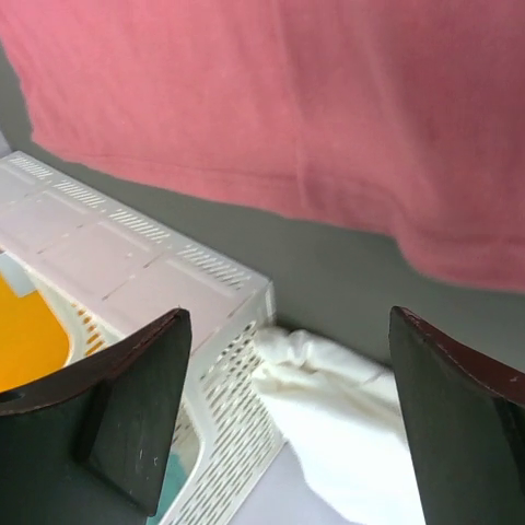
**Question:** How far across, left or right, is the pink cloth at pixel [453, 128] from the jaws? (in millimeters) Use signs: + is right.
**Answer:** +56

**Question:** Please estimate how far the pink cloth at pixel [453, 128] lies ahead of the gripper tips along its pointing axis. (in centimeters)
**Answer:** 4.7

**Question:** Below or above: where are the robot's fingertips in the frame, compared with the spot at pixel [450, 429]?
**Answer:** above

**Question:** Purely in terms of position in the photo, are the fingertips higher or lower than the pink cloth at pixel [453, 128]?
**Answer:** lower

